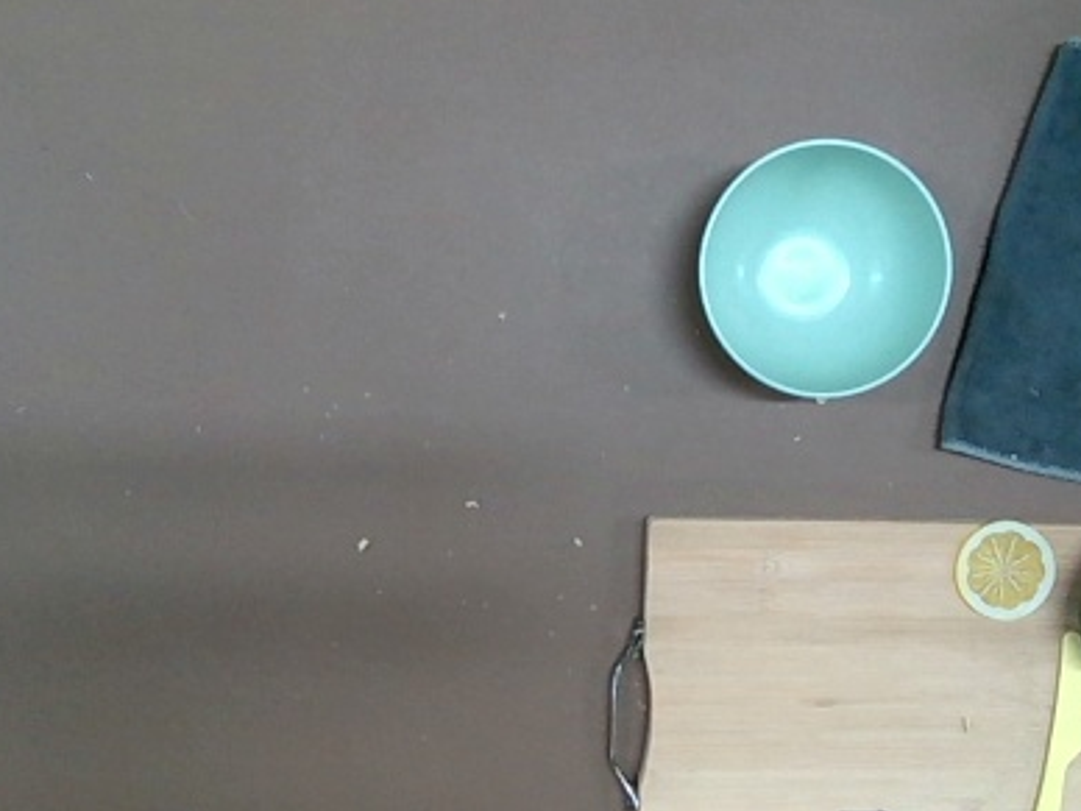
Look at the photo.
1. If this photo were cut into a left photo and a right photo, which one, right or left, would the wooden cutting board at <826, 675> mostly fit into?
Right
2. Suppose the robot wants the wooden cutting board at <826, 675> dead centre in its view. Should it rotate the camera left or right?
Right
